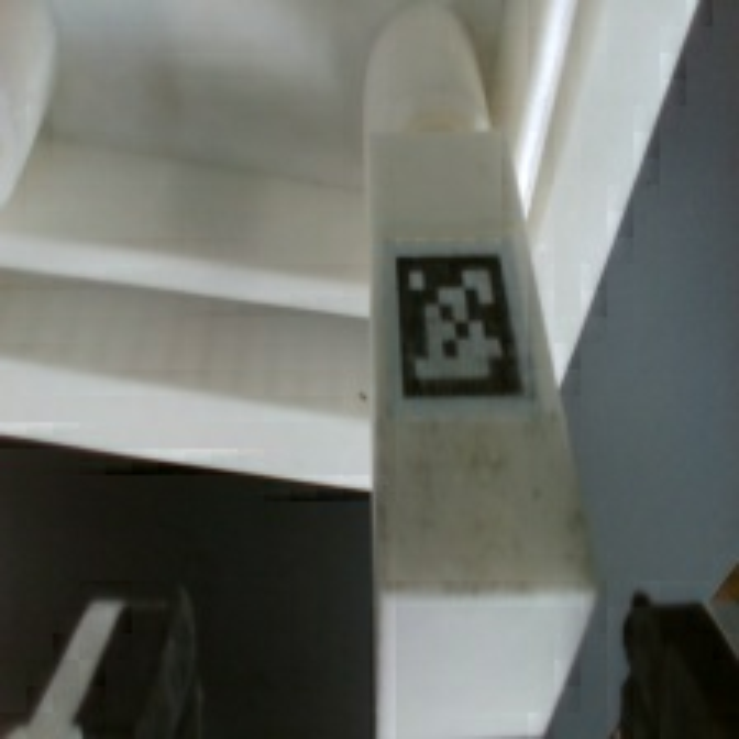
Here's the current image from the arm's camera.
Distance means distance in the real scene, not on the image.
The direct distance between the point at (x=222, y=552) and the point at (x=463, y=97) works out to 17.3 cm.
Looking through the camera, the point at (x=437, y=202) is about 10.5 cm away.
The point at (x=222, y=552) sits 24.3 cm from the camera.
From the viewpoint of this photo, the point at (x=687, y=275) is 18.3 cm away.
In camera coordinates, the point at (x=90, y=249) has a depth of 13.6 cm.
The actual distance between the point at (x=720, y=572) and the point at (x=687, y=275) is close to 12.9 cm.
The point at (x=153, y=301) appears at a camera distance of 16.2 cm.
Checking the point at (x=463, y=97) against the point at (x=720, y=572), the one with less depth is the point at (x=463, y=97).
